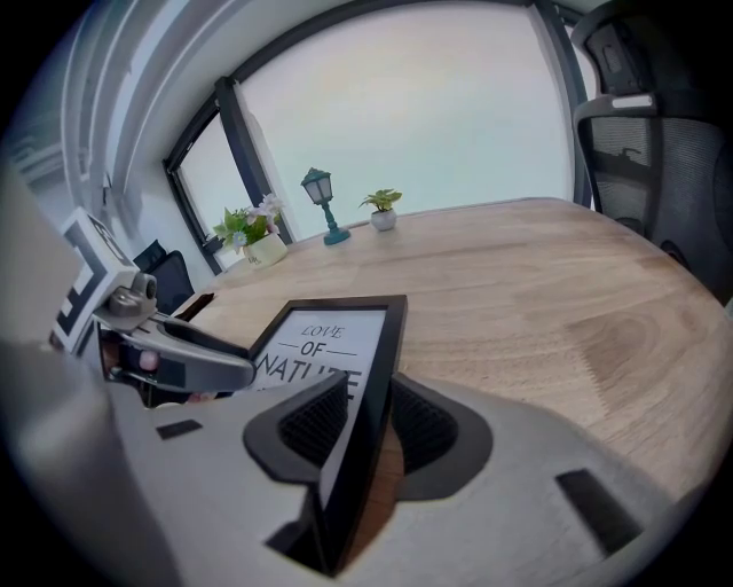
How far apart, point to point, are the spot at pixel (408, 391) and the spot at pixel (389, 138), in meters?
0.88
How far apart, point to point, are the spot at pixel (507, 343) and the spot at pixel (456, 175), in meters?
0.81
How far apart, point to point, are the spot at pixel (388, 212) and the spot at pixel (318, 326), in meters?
0.30
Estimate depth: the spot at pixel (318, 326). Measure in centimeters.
16
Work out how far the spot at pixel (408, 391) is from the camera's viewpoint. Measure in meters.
0.08
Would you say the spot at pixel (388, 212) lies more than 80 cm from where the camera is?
No.
